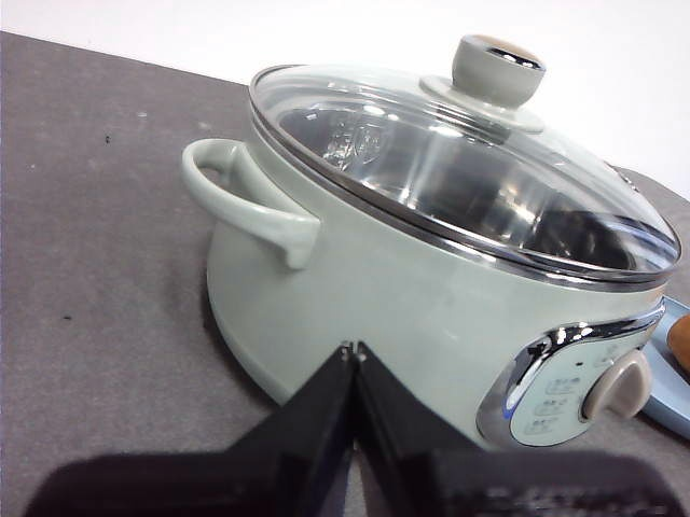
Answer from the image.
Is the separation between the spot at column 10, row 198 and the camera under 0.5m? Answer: Yes.
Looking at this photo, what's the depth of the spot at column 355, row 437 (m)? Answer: 0.118
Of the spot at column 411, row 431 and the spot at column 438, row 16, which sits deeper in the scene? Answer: spot at column 438, row 16
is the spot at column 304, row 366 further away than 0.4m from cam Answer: No.
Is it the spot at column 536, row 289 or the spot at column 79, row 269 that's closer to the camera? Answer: spot at column 536, row 289
